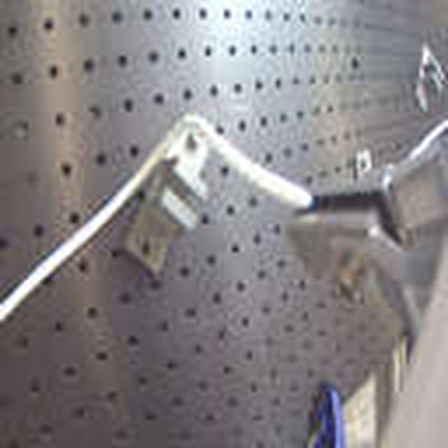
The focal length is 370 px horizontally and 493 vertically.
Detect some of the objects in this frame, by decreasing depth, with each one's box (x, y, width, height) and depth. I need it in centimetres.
1. metal bracket: [416, 46, 28, 66], 51.8 cm
2. metal bracket: [354, 150, 17, 28], 41.0 cm
3. blue plastic clip: [312, 385, 34, 63], 36.2 cm
4. metal bracket: [126, 133, 84, 140], 24.7 cm

